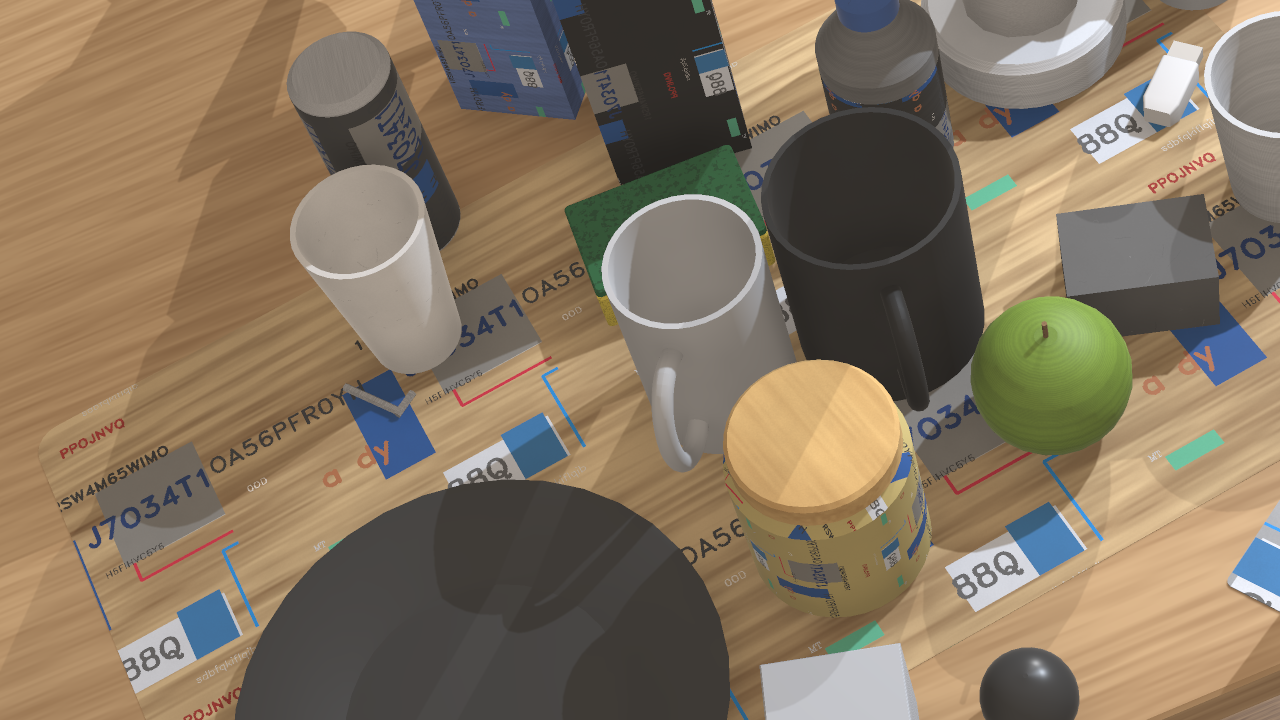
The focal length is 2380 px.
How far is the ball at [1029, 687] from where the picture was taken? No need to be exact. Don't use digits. one hundred one centimetres
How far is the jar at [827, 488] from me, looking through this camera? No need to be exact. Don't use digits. one hundred two centimetres
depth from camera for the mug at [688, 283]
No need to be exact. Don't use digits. one hundred sixteen centimetres
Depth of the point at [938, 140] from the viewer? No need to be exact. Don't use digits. one hundred nine centimetres
